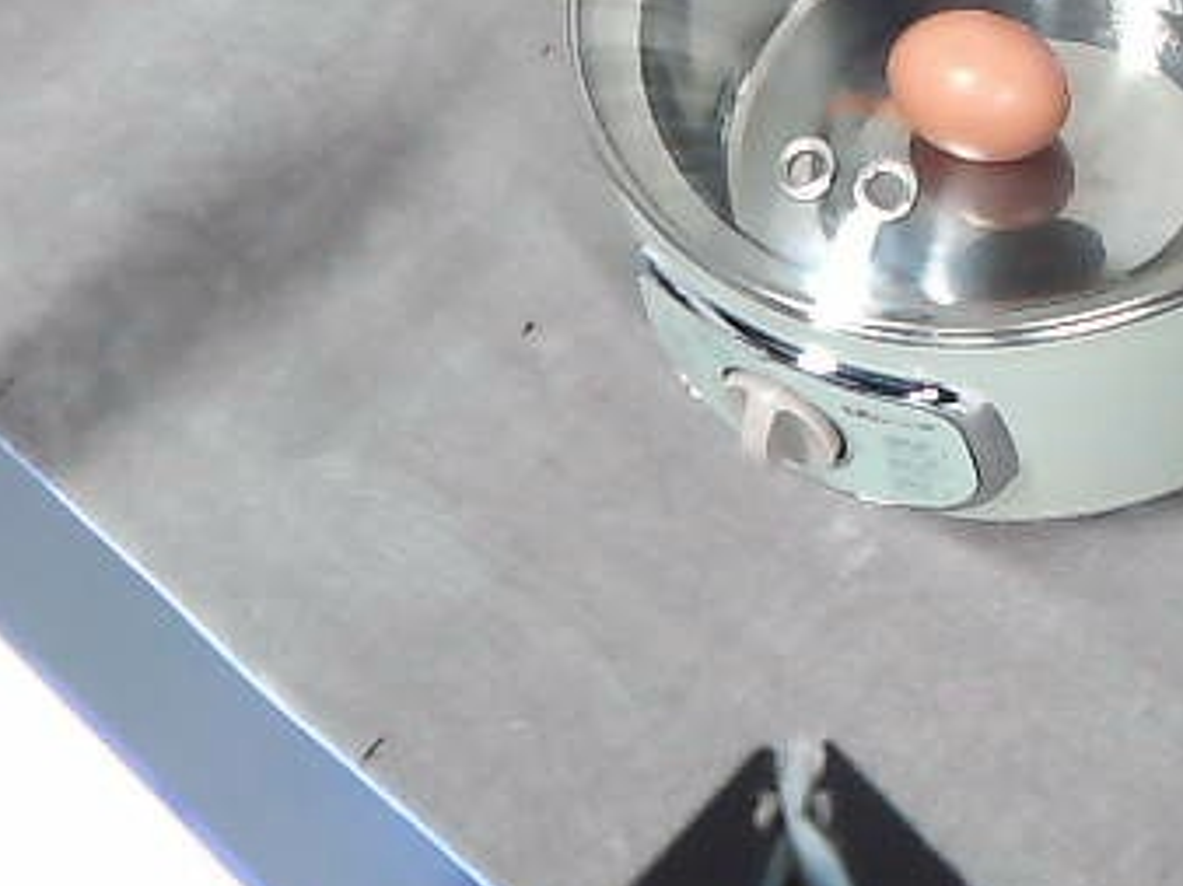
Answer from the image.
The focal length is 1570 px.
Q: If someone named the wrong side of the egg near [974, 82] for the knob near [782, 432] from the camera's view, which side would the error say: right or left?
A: Right
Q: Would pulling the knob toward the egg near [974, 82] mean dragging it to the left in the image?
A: No
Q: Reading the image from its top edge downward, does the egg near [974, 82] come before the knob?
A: Yes
